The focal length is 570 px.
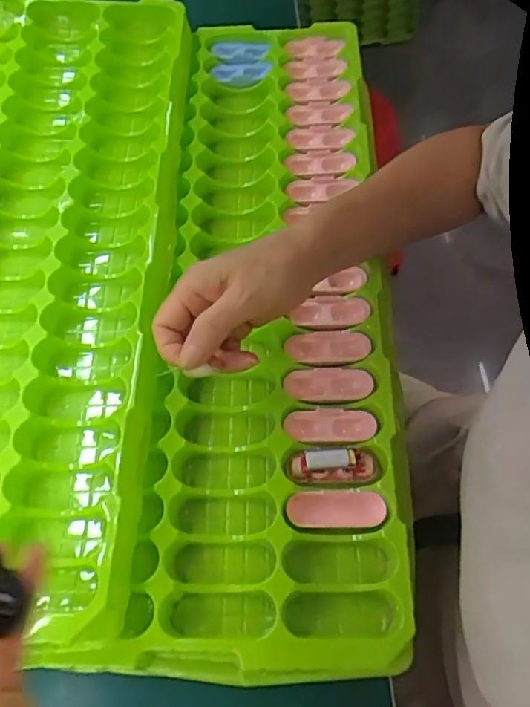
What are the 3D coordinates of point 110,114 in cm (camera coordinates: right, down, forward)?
(-14.3, -22.2, 52.7)

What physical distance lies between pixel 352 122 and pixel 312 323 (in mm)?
205

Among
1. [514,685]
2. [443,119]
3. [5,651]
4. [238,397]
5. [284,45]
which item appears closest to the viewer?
[5,651]

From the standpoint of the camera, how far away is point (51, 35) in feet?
1.870

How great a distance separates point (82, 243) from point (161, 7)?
273 mm

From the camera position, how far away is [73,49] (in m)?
0.570

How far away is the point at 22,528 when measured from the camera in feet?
1.164

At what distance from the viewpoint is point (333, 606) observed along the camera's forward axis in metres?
0.369

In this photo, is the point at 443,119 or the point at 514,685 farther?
the point at 443,119

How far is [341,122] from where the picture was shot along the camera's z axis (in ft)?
1.758

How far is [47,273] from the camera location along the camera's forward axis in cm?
44.7

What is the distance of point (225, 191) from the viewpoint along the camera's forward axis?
521mm

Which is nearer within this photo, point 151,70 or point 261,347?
point 261,347

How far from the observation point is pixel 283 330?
0.444 metres

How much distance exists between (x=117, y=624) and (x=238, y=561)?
8.4cm

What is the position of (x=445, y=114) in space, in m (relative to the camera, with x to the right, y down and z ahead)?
(0.455, -0.600, 1.425)

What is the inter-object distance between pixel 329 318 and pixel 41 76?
371mm

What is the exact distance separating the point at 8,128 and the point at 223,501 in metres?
0.381

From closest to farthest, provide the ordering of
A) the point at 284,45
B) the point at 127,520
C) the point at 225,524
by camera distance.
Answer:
the point at 127,520 < the point at 225,524 < the point at 284,45

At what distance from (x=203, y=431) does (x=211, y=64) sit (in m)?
0.376

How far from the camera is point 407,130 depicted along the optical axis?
141.5 cm

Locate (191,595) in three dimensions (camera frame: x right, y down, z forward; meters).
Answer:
(-0.048, 0.158, 0.369)

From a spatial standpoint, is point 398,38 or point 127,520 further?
point 398,38
